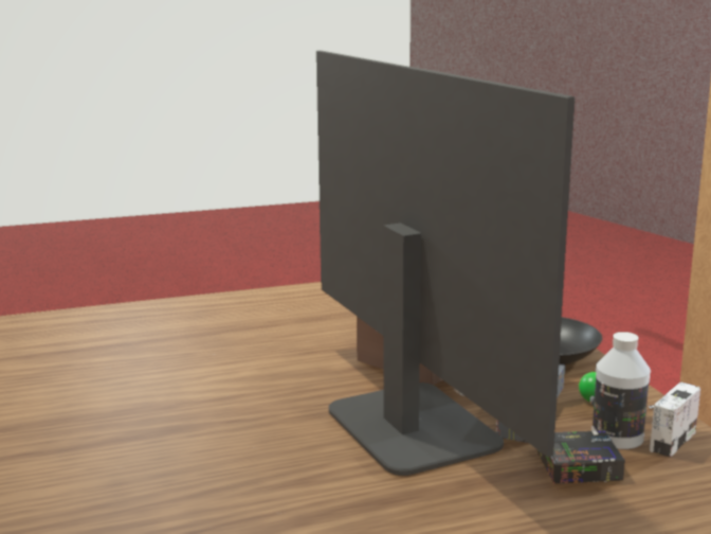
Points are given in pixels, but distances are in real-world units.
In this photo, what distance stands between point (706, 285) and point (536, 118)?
6.440ft

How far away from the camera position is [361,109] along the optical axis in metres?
1.27

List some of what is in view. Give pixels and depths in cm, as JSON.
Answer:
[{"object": "bottle", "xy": [621, 393], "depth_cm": 118.6}, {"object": "box", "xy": [674, 420], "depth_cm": 117.0}, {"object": "monitor", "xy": [444, 251], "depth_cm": 111.5}]

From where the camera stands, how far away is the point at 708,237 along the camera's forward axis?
265.1 centimetres

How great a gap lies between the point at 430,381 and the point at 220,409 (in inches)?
12.21

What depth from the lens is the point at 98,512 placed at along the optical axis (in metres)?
1.08

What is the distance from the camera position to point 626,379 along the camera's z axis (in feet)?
3.87

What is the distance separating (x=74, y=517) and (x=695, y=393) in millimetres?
782

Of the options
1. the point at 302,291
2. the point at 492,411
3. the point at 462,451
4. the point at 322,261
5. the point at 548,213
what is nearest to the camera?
the point at 548,213

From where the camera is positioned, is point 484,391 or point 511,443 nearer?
point 484,391

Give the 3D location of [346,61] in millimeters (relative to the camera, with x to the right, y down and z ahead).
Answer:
(-12, -281, 1294)

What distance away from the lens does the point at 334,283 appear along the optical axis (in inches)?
56.71

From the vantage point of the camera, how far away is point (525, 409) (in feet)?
3.29

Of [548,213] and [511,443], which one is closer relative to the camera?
[548,213]

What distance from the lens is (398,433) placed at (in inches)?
48.58

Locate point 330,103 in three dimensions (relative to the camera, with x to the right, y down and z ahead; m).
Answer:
(-0.036, -0.236, 1.362)

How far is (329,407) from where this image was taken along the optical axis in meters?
1.31

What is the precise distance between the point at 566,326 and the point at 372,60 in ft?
1.94
